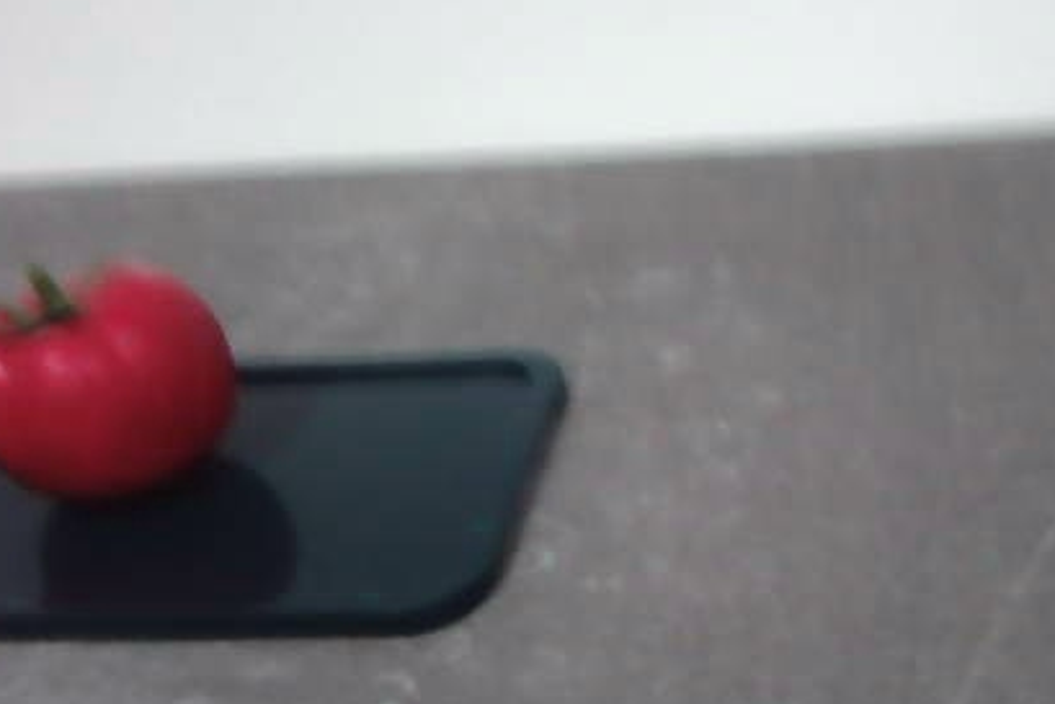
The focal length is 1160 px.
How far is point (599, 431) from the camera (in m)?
0.42
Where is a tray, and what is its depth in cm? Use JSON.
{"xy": [359, 511], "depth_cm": 37.4}
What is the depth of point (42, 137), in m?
0.70
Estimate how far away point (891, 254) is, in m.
0.53
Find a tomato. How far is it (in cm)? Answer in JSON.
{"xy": [94, 380], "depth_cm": 35.0}
